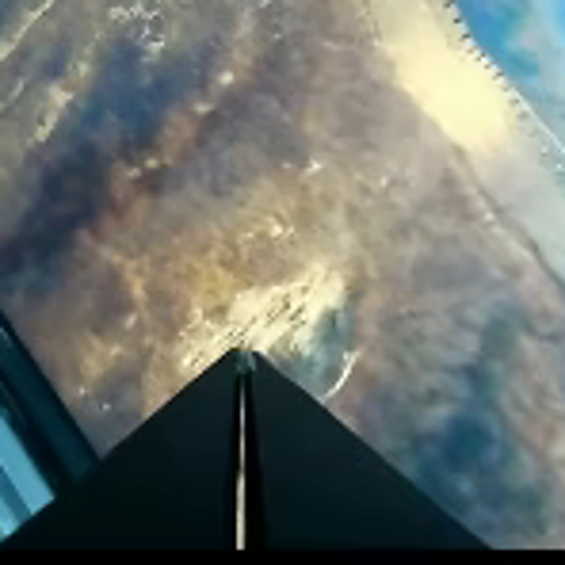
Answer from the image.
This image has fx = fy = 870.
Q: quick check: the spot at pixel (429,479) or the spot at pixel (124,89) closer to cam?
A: spot at pixel (429,479)
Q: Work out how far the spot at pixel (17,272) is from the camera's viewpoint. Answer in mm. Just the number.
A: 483
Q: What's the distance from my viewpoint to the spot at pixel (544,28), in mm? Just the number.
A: 455
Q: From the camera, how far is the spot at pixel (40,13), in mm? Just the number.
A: 521
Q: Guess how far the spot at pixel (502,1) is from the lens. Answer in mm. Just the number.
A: 463
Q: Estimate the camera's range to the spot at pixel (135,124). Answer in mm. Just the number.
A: 488
